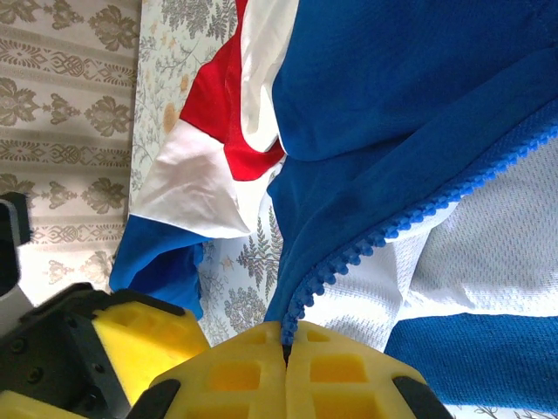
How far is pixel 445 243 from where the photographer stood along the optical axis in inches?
6.28

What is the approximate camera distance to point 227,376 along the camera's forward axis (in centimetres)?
7.1

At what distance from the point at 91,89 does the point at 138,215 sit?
16.29 inches

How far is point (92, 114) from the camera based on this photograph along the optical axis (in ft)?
1.863

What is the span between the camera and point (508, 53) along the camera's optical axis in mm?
128

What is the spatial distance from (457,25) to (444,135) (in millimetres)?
68

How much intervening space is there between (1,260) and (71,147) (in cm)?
50.6

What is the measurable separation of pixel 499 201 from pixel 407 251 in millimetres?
43

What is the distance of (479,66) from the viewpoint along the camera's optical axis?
0.435ft

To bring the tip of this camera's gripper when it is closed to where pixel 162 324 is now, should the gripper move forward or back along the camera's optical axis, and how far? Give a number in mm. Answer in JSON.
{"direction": "forward", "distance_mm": 58}

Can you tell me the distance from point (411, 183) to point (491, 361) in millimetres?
111

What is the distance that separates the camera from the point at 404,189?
0.286 feet

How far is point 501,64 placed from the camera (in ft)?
0.423

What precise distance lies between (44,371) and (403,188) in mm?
161

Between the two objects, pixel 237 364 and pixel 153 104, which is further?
pixel 153 104

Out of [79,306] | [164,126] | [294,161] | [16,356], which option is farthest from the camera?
[164,126]

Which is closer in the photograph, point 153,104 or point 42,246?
point 153,104

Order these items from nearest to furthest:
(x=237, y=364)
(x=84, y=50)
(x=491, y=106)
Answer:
(x=237, y=364)
(x=491, y=106)
(x=84, y=50)

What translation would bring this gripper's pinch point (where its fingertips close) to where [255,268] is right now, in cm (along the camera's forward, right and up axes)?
(19.7, -2.3, -1.5)

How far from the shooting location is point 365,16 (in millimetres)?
148

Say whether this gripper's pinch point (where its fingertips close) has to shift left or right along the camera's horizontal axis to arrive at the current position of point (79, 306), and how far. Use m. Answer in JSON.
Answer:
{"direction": "left", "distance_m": 0.094}

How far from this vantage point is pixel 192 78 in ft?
1.231

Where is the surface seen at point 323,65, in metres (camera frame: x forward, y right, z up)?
(0.162, 0.020, 0.069)

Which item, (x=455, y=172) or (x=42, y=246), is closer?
(x=455, y=172)

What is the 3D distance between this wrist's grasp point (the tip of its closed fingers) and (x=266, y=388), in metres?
0.033

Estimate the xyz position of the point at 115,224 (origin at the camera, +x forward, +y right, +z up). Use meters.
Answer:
(0.641, -0.314, -0.029)

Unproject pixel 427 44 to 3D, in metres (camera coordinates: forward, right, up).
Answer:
(0.139, 0.060, 0.068)
